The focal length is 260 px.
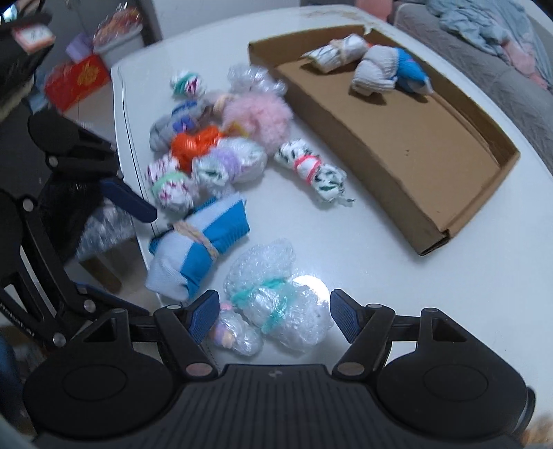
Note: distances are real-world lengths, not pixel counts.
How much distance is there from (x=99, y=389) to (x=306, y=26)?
521mm

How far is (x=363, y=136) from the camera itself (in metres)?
0.232

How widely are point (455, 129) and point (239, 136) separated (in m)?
0.264

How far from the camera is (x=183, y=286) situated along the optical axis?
155 mm

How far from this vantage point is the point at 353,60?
264 mm

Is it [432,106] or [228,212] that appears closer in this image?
[228,212]

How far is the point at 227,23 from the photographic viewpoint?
1.168ft

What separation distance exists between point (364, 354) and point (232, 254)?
5.46 inches

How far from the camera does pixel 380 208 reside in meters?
0.203

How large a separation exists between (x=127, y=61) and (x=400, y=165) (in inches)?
18.69

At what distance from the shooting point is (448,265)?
184 mm

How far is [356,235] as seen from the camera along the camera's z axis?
19.3 centimetres

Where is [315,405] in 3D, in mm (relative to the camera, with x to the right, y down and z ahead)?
(7, 35, 45)

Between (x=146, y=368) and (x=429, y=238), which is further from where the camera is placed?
(x=429, y=238)

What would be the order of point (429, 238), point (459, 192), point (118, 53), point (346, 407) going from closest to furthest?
point (346, 407)
point (429, 238)
point (459, 192)
point (118, 53)

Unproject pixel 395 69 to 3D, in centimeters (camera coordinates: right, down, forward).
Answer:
(14.0, -20.4, 23.8)

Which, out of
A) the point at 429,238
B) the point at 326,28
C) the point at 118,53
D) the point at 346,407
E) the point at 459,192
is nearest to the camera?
the point at 346,407

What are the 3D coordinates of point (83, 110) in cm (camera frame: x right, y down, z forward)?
(-117.5, -76.0, 105.1)

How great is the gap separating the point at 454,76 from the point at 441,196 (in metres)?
0.312

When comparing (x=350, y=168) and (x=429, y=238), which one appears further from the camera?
(x=350, y=168)

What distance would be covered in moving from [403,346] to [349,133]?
0.559ft

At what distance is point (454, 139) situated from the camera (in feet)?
0.785

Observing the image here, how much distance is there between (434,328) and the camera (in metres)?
0.073
